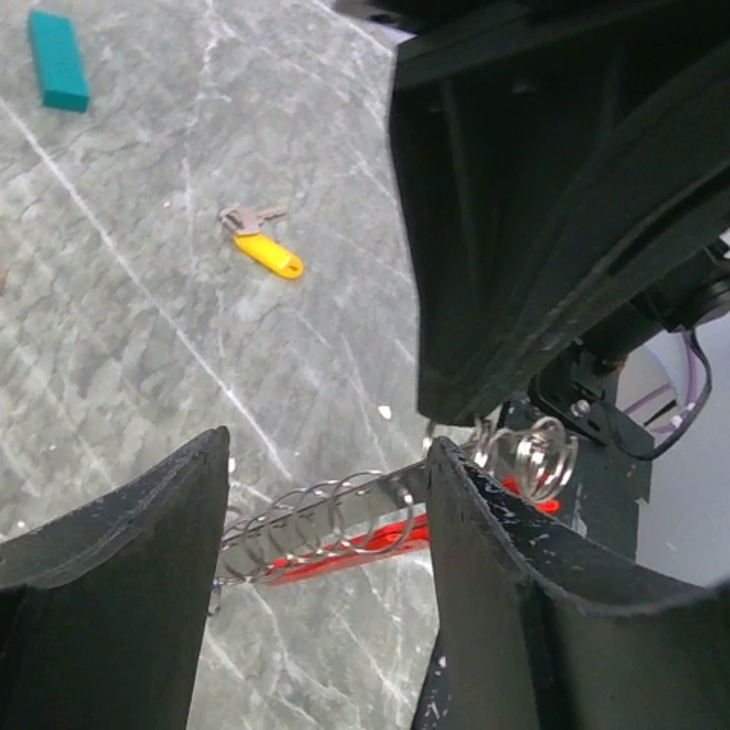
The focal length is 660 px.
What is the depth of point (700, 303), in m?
0.416
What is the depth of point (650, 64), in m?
0.097
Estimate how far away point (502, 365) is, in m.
0.143
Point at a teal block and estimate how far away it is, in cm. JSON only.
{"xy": [52, 37], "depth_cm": 40.8}
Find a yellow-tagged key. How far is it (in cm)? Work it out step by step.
Location: (257, 244)
Endpoints: (239, 234), (300, 273)
Span in the image = √((300 − 239)² + (273 − 234)²) = 72 px
Real span ≈ 4.5 cm
Distance from the camera = focal length × real span / span in the image = 660 × 4.5 / 72 = 41.2 cm
